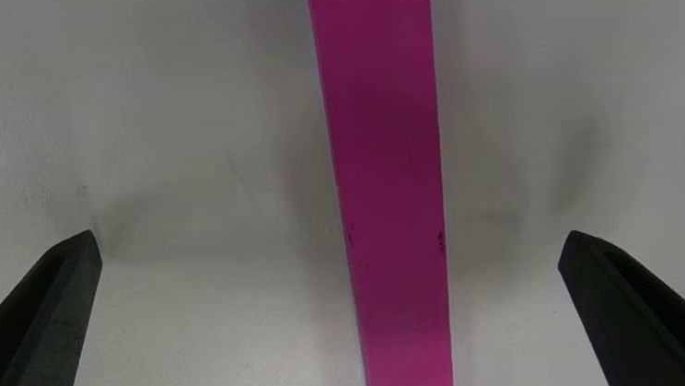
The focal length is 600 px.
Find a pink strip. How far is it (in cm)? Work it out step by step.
Position in the image: (392, 226)
Edges: (340, 208), (442, 201)
Size in pixels = sqrt((442 - 340)**2 + (208 - 201)**2) = 102 px
Actual size ~ 2.0 cm
Depth = focal length * actual size / size in pixels = 600 * 2.0 / 102 = 11.8 cm
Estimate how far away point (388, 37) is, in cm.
9.9
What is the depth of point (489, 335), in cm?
14.4
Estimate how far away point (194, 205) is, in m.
0.123
